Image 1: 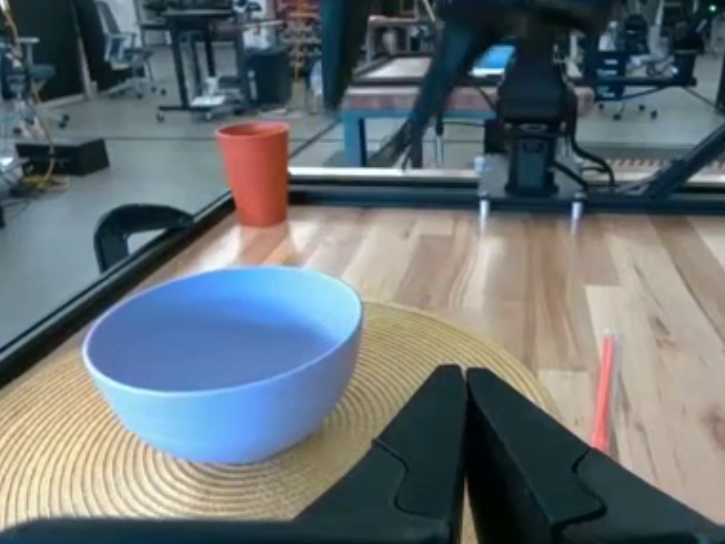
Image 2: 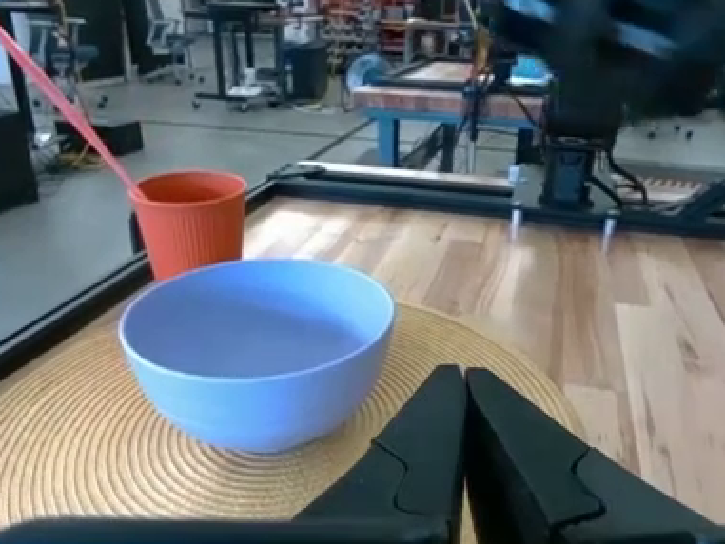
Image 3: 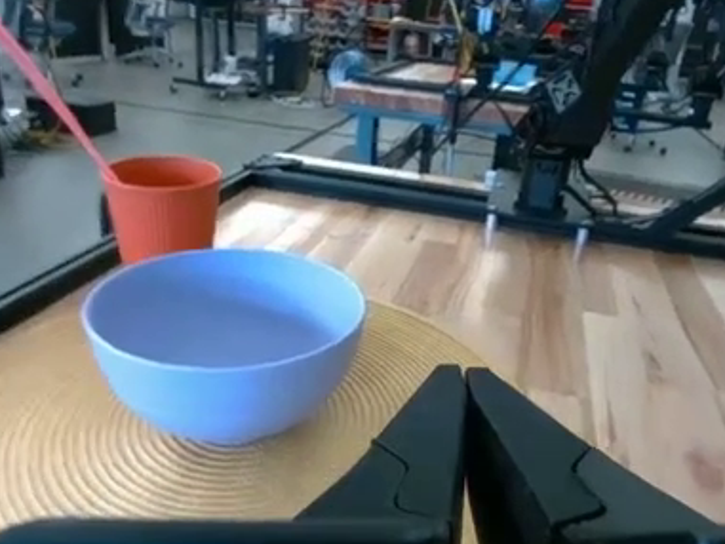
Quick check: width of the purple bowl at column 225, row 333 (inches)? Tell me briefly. Something like 5.0 in.
